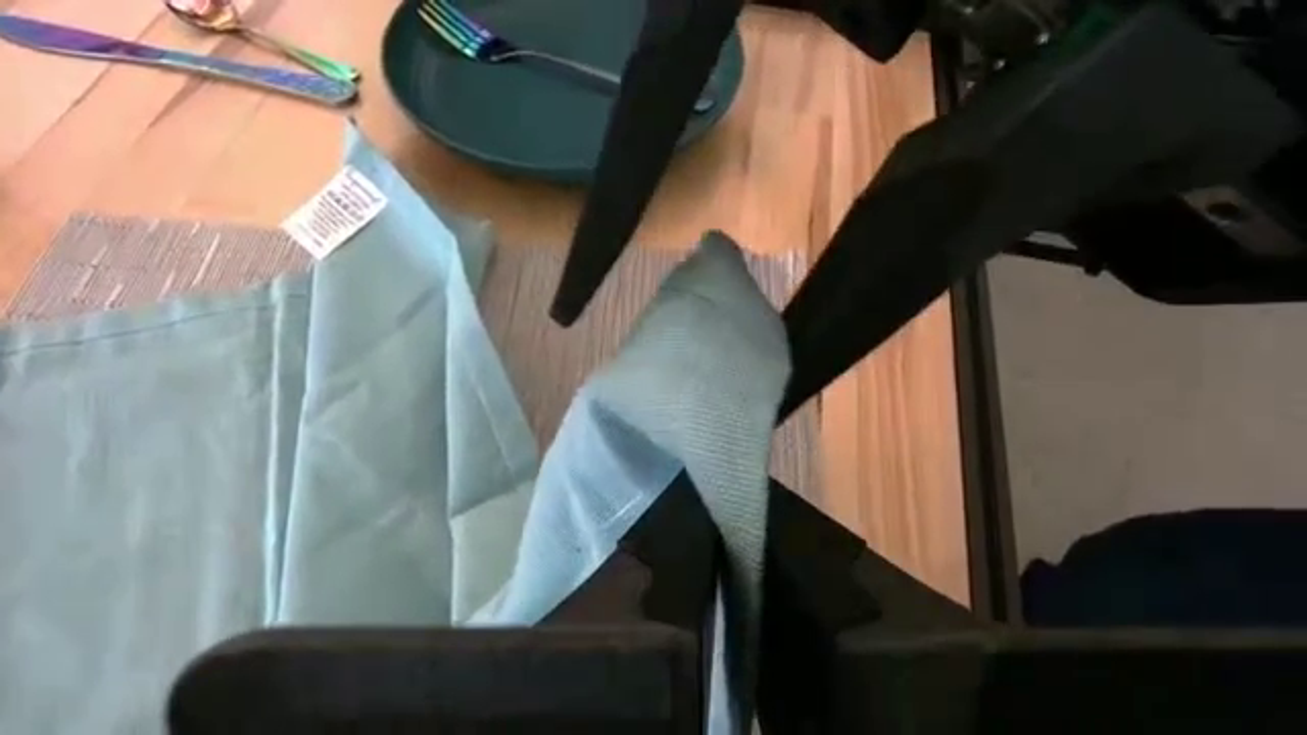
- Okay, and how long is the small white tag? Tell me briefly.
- It measures roughly 4.8 cm.
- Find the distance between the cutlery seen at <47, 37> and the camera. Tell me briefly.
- The cutlery seen at <47, 37> sits about 37.5 cm away.
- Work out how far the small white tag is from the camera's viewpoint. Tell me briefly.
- The camera is 33.6 cm from the small white tag.
